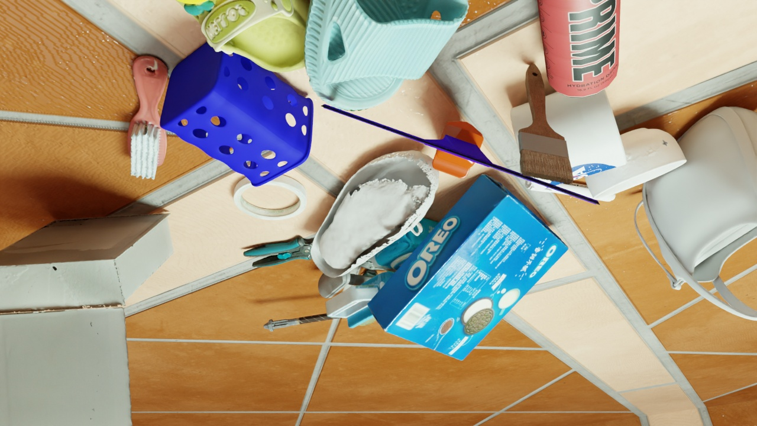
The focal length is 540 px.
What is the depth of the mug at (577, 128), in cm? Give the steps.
Endpoints: (515, 135), (610, 106)
Actual size ~ 10.5 cm
Size in pixels = sqrt((610 - 515)**2 + (135 - 106)**2) = 99 px
Distance from the camera = focal length * actual size / size in pixels = 540 * 10.5 / 99 = 57.3 cm
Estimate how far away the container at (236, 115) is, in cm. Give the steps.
Endpoints: (172, 71), (308, 157)
Actual size ~ 15.3 cm
Size in pixels = sqrt((308 - 172)**2 + (157 - 71)**2) = 161 px
Distance from the camera = focal length * actual size / size in pixels = 540 * 15.3 / 161 = 51.3 cm
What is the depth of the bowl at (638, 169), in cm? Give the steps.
Endpoints: (585, 182), (675, 139)
Actual size ~ 11.3 cm
Size in pixels = sqrt((675 - 585)**2 + (182 - 139)**2) = 100 px
Distance from the camera = focal length * actual size / size in pixels = 540 * 11.3 / 100 = 61.0 cm
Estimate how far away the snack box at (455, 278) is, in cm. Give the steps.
Endpoints: (527, 207), (408, 340)
Actual size ~ 24.8 cm
Size in pixels = sqrt((527 - 408)**2 + (340 - 207)**2) = 178 px
Distance from the camera = focal length * actual size / size in pixels = 540 * 24.8 / 178 = 75.2 cm
